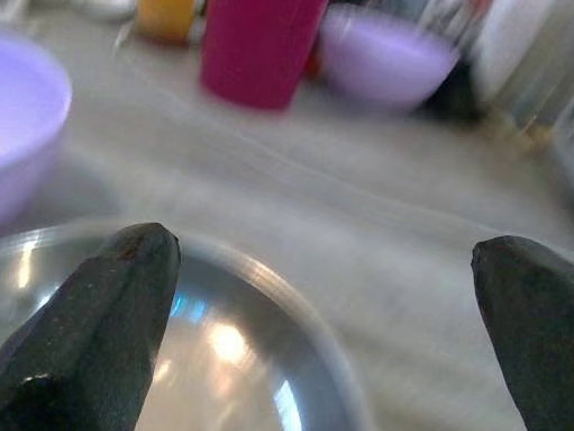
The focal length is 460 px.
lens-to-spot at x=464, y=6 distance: 49.6 cm
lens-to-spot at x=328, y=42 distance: 42.9 cm
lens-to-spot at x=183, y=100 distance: 33.5 cm
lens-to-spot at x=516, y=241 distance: 8.9 cm
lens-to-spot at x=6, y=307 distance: 16.2 cm
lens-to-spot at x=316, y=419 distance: 15.2 cm
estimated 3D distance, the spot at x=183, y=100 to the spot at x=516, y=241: 28.8 cm
